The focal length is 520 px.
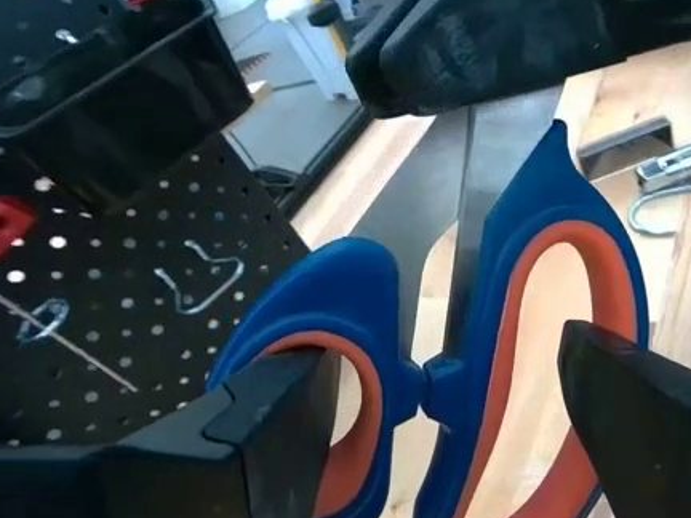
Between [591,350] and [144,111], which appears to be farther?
[144,111]

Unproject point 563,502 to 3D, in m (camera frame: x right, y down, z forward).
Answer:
(0.047, 0.052, 0.106)

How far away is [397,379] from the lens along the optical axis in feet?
0.312

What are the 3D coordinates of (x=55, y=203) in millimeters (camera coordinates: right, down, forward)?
(-151, -29, 294)

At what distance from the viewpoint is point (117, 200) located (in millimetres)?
208

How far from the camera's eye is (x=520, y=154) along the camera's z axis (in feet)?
0.301

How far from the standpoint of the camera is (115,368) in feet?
1.062

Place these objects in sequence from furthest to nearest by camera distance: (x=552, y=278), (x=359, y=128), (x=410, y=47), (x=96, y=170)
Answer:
(x=359, y=128), (x=552, y=278), (x=96, y=170), (x=410, y=47)

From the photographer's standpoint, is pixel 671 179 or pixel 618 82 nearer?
pixel 671 179

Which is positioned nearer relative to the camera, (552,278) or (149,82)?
(149,82)

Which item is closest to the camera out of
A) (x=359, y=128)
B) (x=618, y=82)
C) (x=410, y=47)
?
(x=410, y=47)

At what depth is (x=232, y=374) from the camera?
0.260ft

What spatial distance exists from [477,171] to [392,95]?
0.070ft

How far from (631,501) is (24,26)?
326mm

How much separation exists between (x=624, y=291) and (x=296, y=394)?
2.78 inches

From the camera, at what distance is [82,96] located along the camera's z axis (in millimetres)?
191

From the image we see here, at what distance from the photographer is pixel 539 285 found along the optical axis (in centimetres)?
31.9

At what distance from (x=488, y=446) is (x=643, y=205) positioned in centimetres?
28.6

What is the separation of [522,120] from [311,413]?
0.202ft

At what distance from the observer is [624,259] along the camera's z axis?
100mm

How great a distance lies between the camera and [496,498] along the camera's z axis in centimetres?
23.9

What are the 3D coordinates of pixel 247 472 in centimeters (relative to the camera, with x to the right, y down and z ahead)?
(-1.1, 2.4, 6.0)

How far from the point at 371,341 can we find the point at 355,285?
1.0 centimetres
